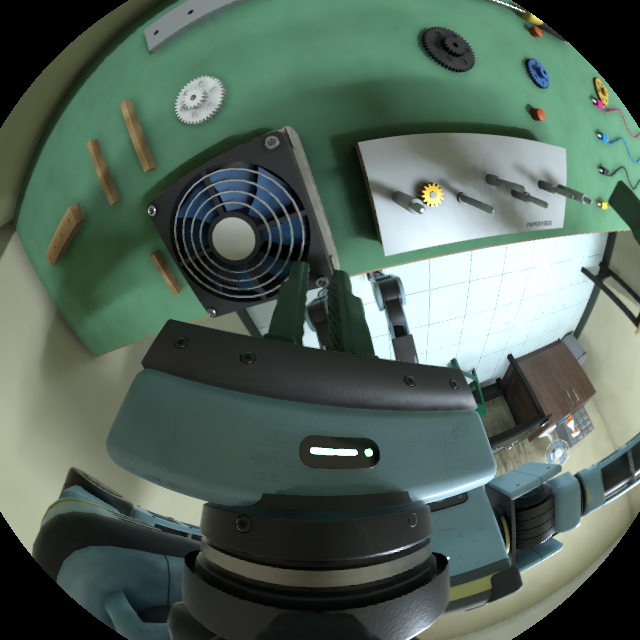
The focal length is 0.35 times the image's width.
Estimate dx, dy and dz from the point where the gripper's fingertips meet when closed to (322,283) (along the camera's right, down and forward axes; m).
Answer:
(0.003, 0.001, 0.018)

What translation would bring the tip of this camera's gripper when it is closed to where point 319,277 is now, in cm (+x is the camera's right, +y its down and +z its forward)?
(0.1, -0.3, 1.3)

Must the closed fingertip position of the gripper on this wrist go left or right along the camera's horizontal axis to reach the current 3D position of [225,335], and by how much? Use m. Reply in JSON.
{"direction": "left", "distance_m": 0.027}

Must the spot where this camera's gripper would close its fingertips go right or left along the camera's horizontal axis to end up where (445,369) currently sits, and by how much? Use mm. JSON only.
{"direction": "right", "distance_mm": 49}

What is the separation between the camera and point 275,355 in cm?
6.2

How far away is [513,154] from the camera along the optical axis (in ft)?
0.355

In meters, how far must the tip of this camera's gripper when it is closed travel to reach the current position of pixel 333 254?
0.045

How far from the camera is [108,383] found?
1.271ft

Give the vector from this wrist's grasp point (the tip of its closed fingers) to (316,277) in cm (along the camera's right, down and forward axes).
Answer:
(-0.2, -0.5, 2.0)

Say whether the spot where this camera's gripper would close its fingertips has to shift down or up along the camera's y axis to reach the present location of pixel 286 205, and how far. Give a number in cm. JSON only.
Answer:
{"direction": "up", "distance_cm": 5.8}

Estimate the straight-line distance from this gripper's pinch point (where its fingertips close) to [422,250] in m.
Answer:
0.140

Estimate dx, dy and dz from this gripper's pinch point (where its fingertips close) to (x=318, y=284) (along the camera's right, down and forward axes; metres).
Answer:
(0.000, 0.002, 0.015)

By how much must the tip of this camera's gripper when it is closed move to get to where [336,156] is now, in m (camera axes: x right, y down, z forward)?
(0.016, -0.116, 0.012)

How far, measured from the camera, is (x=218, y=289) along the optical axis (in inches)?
7.24

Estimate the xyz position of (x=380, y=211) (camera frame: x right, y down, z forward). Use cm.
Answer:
(4.8, -8.7, 16.1)

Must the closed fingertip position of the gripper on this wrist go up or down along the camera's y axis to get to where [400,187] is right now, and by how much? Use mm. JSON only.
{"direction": "up", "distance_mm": 76}

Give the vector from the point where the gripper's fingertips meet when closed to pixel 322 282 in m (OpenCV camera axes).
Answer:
(0.003, 0.000, 0.017)
